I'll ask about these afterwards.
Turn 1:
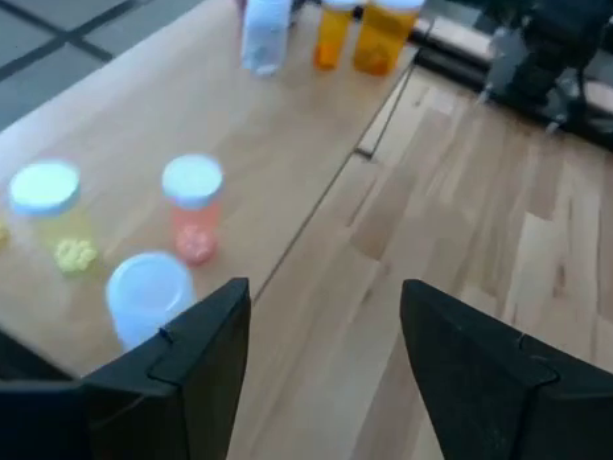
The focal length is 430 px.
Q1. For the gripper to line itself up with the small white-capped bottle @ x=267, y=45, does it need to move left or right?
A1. left

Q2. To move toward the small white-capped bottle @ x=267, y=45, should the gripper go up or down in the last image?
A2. up

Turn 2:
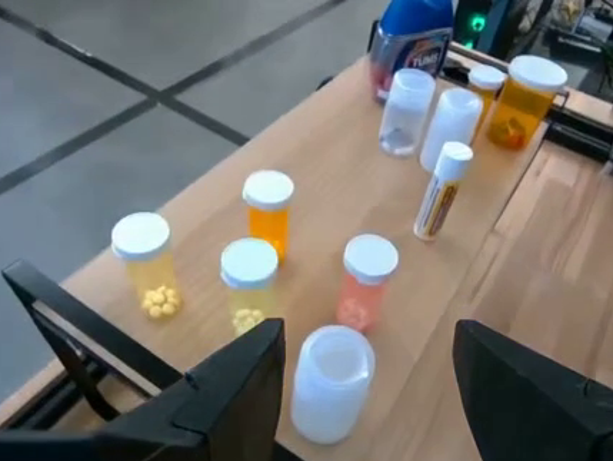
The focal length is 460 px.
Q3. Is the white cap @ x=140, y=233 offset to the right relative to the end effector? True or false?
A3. False

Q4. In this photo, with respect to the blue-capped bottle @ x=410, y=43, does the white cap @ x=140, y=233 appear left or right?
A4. left

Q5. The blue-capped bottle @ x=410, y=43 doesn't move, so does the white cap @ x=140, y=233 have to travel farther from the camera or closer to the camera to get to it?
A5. farther

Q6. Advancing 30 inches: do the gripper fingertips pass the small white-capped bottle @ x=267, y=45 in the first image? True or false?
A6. True

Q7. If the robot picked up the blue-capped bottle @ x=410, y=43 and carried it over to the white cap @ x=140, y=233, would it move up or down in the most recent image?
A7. down

